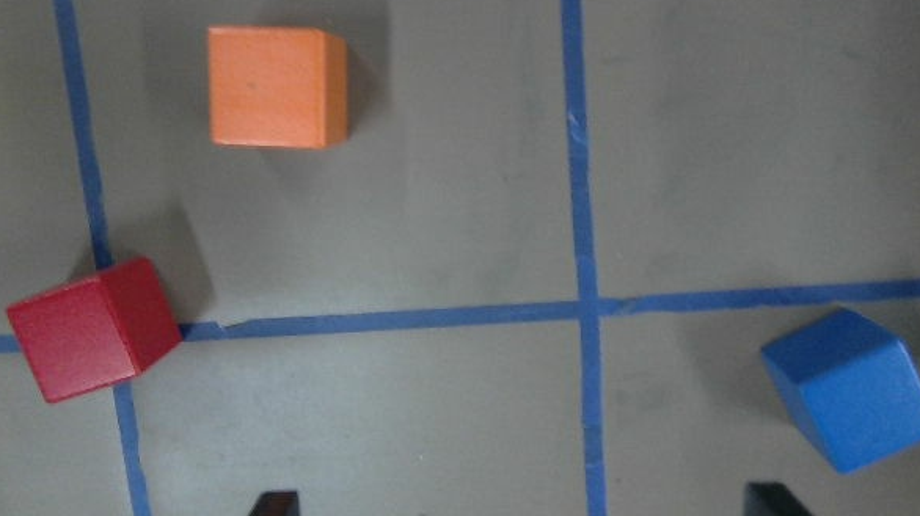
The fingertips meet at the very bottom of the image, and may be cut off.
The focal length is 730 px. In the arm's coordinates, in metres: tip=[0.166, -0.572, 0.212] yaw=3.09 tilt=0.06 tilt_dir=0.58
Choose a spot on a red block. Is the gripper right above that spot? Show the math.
Red block: pixel (91, 333)
Spot straight below the gripper: (507, 302)
Offset right in the image ~ -0.188 m
Offset up in the image ~ -0.002 m
Image right, in the arm's axes = (cos(yaw), sin(yaw)) = (cos(3.09), sin(3.09)) = (-0.999, 0.052)
Image up, in the arm's axes = (-sin(yaw), cos(yaw)) = (-0.052, -0.999)
Move = offset right * image right + offset up * image up = -0.188 * (-0.999, 0.052) + (-0.002) * (-0.052, -0.999) = (0.188, -0.008) m
Target = tip + move = (0.166, -0.572) + (0.188, -0.008) = (0.354, -0.580) m
Length of the move = sqrt(0.188**2 + (-0.008)**2) = 0.188 m
Lined up (within 0.02 m)? 0.188 >= 0.02, so no
